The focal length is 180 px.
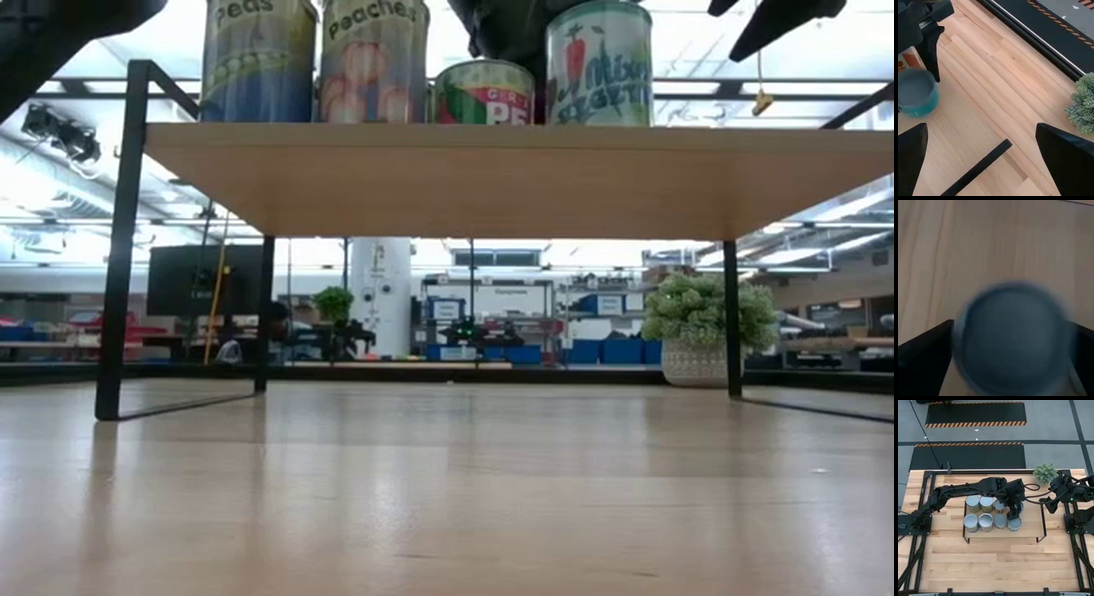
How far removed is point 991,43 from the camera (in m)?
0.506

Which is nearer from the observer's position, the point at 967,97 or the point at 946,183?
the point at 946,183

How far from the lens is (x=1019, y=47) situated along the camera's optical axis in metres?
0.509

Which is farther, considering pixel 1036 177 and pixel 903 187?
pixel 1036 177

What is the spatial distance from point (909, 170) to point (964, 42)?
0.470 m

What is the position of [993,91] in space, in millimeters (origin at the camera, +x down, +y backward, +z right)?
(-17, -450, -8)

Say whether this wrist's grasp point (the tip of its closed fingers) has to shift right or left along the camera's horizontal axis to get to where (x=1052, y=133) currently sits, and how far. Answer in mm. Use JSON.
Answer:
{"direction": "right", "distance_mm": 36}

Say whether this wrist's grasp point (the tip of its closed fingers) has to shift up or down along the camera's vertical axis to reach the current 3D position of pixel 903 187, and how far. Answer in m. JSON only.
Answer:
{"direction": "down", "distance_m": 0.019}

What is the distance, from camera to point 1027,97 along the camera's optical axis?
17.80 inches

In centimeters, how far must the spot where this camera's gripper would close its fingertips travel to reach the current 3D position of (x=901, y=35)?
9.8

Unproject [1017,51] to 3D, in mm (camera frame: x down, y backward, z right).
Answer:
(-128, -503, 55)

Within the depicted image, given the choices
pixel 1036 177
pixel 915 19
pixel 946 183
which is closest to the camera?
pixel 915 19

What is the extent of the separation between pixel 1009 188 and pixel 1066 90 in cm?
27.1

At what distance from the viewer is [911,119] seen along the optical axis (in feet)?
0.838

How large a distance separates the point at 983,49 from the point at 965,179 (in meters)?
0.375

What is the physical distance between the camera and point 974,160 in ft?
0.803

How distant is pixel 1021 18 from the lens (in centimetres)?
55.8

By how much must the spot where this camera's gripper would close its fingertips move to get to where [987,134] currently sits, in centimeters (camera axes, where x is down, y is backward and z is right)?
(3.4, -15.2, -0.6)

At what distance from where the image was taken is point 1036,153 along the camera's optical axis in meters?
0.402

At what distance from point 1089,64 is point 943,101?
1.376 feet

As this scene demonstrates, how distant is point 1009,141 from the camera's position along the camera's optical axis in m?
0.227

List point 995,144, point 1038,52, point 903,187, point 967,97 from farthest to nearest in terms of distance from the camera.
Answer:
point 1038,52 → point 967,97 → point 995,144 → point 903,187

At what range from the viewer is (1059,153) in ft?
0.299

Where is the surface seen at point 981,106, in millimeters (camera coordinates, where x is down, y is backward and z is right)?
(19, -431, -38)

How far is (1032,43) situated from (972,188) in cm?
39.7

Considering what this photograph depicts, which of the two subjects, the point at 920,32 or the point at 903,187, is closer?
the point at 903,187

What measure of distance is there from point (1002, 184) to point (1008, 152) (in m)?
0.065
